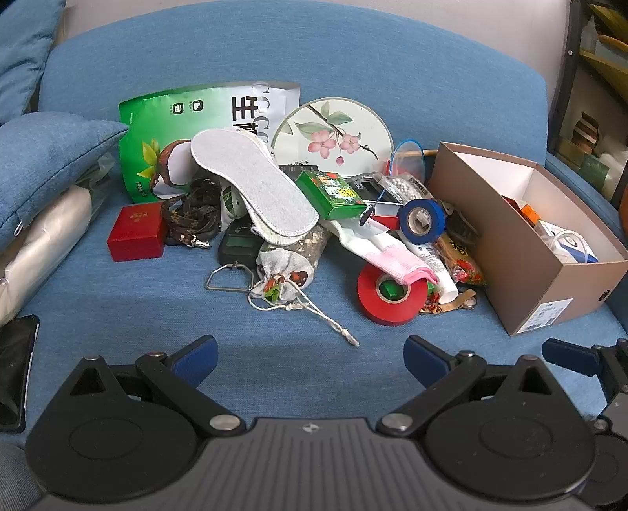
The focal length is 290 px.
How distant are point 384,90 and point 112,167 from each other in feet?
1.50

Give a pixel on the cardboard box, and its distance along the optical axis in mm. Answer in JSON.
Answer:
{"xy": [550, 283], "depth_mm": 221}

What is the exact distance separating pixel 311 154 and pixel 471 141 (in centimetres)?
30.3

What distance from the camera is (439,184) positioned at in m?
0.43

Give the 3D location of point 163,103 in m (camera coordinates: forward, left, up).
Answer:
(0.345, 0.218, 0.241)

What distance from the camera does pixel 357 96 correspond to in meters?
0.40

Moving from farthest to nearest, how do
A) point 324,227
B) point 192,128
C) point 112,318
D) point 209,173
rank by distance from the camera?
point 209,173
point 192,128
point 324,227
point 112,318

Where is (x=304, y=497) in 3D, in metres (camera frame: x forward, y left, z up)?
(0.038, 0.001, -0.040)

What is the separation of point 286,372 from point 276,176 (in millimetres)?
213

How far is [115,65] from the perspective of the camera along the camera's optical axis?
1.061 feet

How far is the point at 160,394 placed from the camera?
7.1 centimetres

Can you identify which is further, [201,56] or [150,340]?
[201,56]

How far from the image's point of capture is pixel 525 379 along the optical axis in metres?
0.07

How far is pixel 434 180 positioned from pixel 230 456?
0.50 m

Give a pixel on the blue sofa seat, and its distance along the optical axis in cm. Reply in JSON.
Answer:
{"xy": [118, 307], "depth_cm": 25.9}

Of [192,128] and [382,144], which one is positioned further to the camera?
[382,144]

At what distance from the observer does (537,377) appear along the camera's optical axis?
0.231 feet

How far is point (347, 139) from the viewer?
432 mm

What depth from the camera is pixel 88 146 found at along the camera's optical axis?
0.731ft
